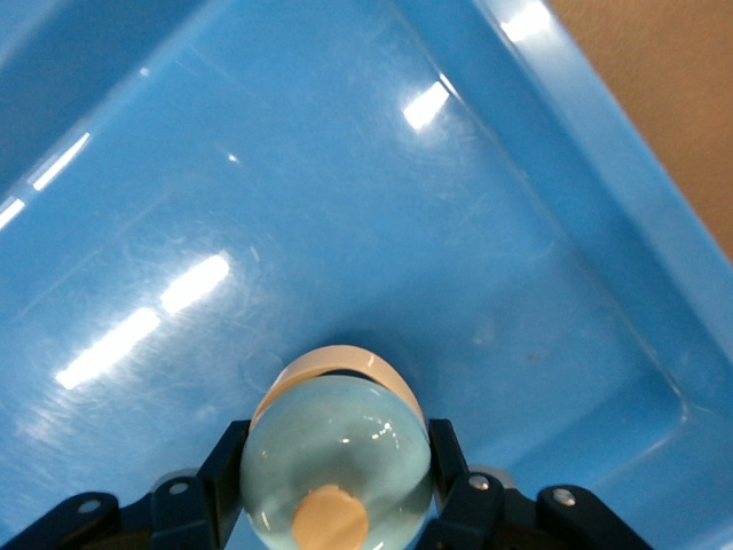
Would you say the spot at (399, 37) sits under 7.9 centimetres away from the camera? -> No
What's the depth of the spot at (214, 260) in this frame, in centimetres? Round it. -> 16 centimetres
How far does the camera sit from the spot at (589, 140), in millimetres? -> 116 millimetres
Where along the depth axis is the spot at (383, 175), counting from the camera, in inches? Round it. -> 6 inches
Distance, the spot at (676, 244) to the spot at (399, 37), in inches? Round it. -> 4 inches
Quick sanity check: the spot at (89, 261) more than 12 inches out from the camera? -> No
